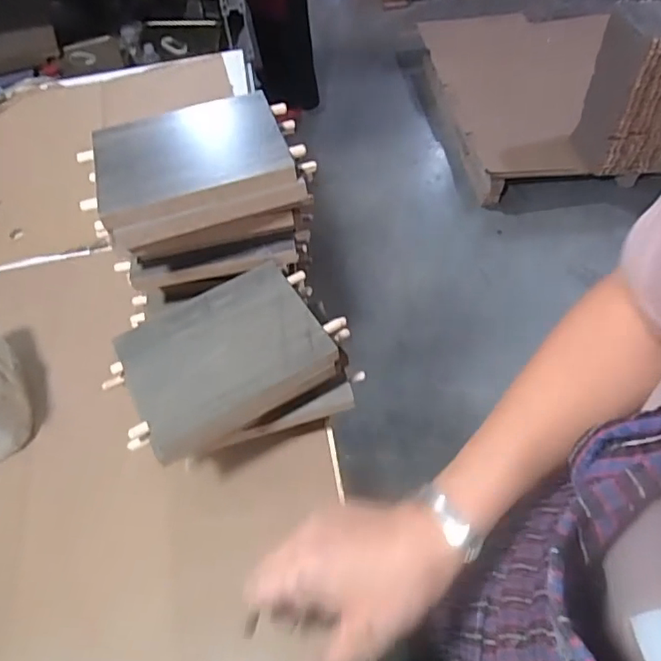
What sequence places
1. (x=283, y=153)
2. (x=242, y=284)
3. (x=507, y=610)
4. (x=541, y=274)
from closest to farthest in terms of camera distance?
1. (x=507, y=610)
2. (x=283, y=153)
3. (x=242, y=284)
4. (x=541, y=274)

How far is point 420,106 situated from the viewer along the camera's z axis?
249.4 cm

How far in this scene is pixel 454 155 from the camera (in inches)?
94.08

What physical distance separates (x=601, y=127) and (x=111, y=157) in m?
1.925

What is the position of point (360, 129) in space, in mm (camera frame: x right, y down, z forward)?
(125, -844, 2232)

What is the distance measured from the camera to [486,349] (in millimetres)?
1602

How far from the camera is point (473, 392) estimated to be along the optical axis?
4.797 ft

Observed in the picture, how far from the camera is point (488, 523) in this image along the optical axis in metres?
0.310

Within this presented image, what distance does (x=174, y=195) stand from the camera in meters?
0.409

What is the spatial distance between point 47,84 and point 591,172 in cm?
180.6

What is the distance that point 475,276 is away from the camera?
1798mm

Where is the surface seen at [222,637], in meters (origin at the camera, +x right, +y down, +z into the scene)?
(-0.085, 0.242, 0.418)

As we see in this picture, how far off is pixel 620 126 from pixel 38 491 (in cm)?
200.5

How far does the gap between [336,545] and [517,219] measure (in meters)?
1.828

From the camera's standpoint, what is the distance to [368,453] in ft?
4.052

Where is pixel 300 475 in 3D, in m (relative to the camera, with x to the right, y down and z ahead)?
(-0.028, 0.135, 0.492)

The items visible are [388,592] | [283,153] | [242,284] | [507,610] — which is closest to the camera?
[388,592]

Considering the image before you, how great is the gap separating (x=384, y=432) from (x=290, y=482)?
0.841 m

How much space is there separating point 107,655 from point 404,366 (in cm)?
118.9

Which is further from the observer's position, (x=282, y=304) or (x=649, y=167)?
(x=649, y=167)

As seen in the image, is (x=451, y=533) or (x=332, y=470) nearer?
(x=451, y=533)

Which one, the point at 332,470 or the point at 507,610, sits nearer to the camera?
the point at 507,610

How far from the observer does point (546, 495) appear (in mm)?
383
